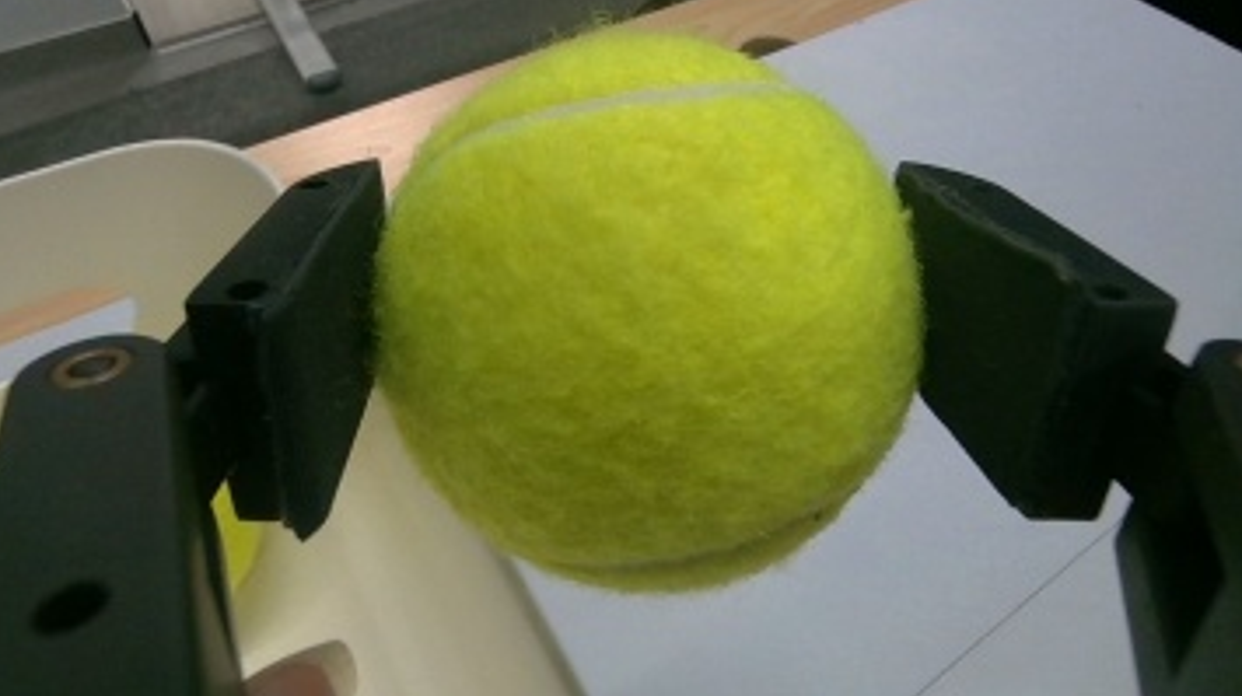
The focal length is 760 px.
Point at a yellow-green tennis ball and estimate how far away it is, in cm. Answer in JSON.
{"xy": [652, 306], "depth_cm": 6.0}
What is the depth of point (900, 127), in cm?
43.2
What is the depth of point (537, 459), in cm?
6.4
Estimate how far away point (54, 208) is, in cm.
18.8
